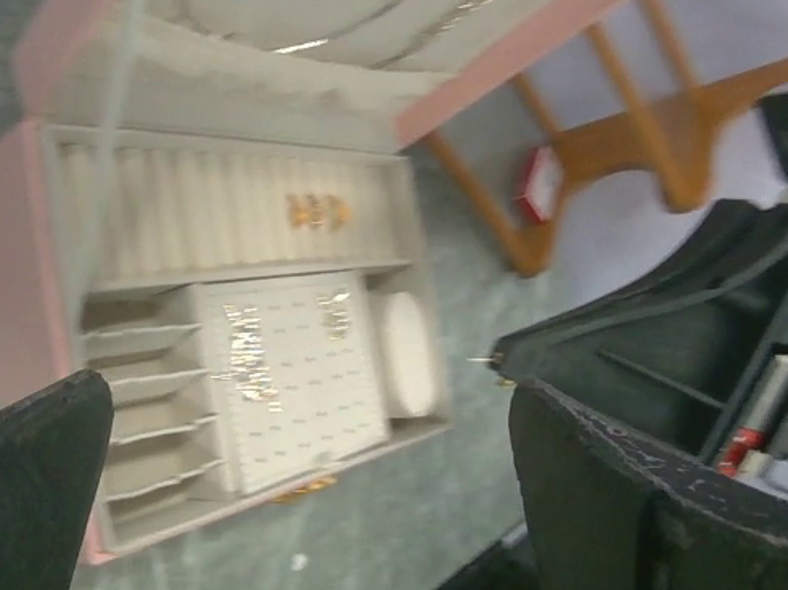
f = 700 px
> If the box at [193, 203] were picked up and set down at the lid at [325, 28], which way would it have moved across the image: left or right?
right
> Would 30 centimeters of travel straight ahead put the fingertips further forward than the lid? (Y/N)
Y.
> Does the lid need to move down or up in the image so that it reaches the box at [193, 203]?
down
